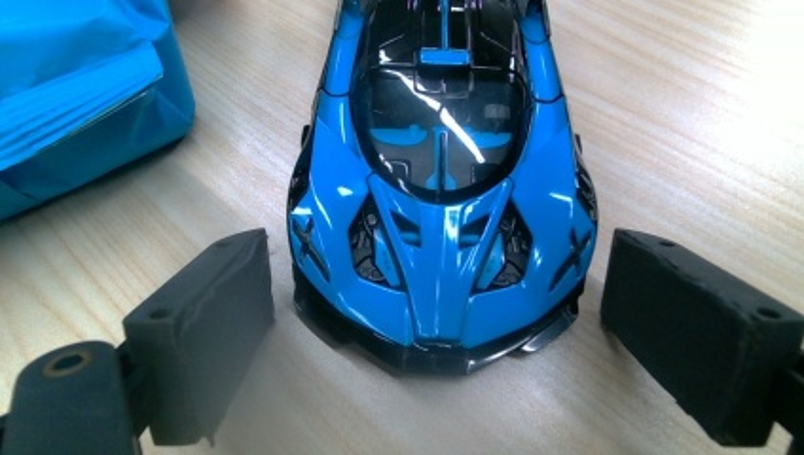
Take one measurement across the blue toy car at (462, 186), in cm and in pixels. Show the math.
Real size ≈ 6.2 cm
Opposite edges: (291, 186), (592, 186)
Apparent size = 592 - 291 = 301 px
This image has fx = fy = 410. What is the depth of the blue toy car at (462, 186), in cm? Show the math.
Distance = focal length × real size / apparent size = 410 × 6.2 / 301 = 8.4 cm
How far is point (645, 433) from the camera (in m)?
0.089
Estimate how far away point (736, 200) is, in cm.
11.7
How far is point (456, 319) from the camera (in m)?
0.076
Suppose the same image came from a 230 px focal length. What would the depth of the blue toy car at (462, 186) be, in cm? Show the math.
Distance = focal length × real size / apparent size = 230 × 6.2 / 301 = 4.7 cm
